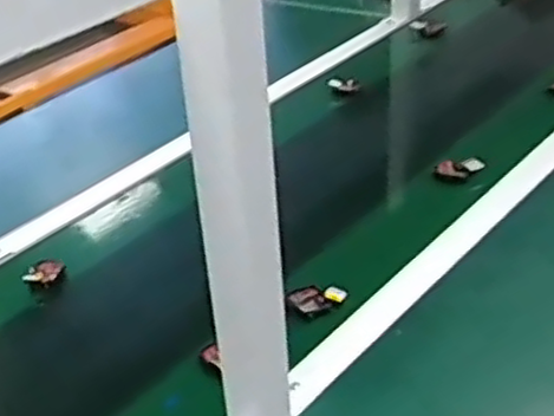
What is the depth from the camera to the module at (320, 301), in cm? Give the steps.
Opposite edges: (291, 308), (346, 290)
True size parallel to the image plane: about 6.0 cm
Size in the image = sqrt((346 - 291)^2 + (308 - 290)^2) = 58 px
Focal length: about 830 px
Depth = focal length * true size / size in the image = 830 * 6.0 / 58 = 85.9 cm
